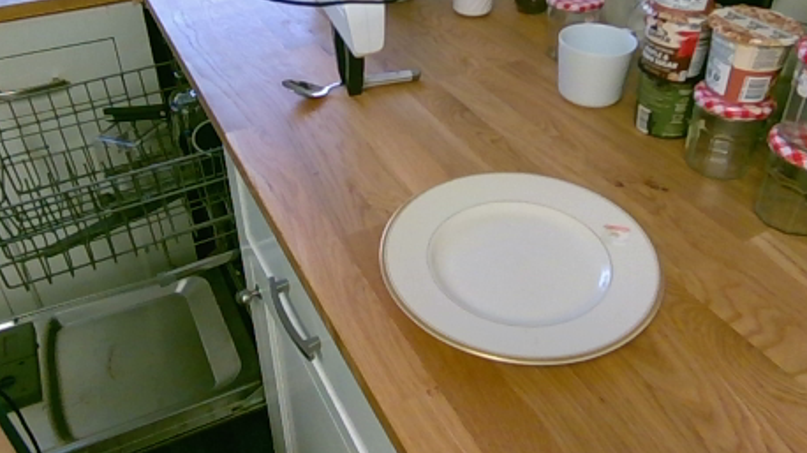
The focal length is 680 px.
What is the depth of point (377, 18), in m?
0.786
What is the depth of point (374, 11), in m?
0.782
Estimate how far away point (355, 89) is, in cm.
90.4
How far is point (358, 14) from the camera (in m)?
0.777
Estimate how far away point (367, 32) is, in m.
0.789
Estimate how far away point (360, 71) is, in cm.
88.7
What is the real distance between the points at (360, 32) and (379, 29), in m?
0.023
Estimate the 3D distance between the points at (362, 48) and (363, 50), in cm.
0.3
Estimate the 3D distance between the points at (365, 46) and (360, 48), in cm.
0.7
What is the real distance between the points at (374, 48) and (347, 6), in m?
0.060
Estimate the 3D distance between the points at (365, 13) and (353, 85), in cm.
14.2
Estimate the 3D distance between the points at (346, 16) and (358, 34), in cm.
2.5
